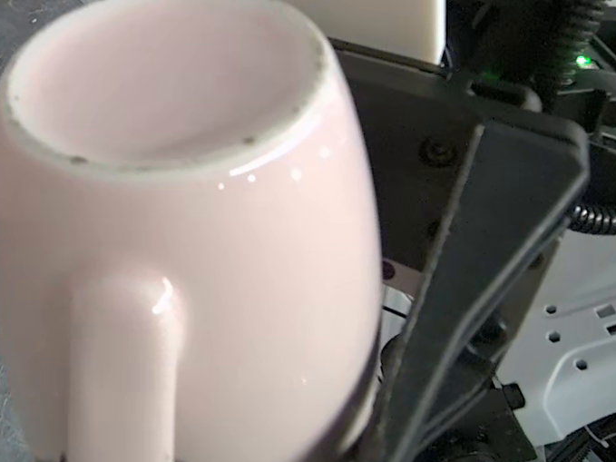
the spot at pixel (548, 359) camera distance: 429 millimeters
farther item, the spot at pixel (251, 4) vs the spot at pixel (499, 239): the spot at pixel (499, 239)
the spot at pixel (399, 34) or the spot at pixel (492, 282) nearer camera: the spot at pixel (492, 282)
